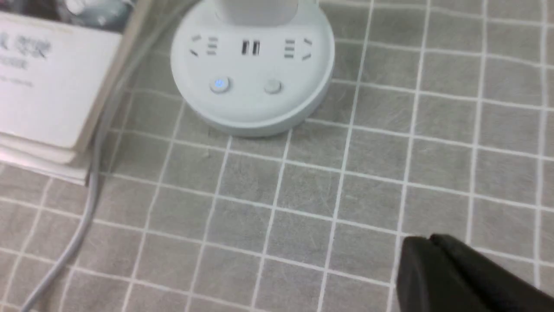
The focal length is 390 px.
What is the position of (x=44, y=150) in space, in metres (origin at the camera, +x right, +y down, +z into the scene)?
(-0.188, -0.010, 0.309)

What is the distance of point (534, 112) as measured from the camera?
0.317 meters

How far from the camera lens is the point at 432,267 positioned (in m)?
0.094

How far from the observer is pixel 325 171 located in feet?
1.042

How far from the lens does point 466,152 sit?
1.027 feet

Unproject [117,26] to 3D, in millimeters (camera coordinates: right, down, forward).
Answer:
(-139, -113, 328)

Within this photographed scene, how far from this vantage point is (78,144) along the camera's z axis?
11.92 inches

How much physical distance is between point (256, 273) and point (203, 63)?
17.2 cm

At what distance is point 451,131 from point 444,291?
0.258 metres

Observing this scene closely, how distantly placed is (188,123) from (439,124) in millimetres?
209

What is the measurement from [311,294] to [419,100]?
7.06 inches

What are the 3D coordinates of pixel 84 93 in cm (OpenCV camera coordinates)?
(-15.8, -5.5, 31.2)

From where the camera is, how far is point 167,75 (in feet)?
1.152

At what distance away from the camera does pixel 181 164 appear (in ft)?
1.076

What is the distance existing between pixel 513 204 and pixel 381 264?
111mm

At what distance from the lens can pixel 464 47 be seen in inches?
13.30

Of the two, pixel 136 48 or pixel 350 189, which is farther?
pixel 136 48

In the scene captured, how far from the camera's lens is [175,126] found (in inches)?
13.29

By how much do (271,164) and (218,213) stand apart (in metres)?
0.058

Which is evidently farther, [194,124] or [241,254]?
[194,124]

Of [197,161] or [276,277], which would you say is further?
[197,161]
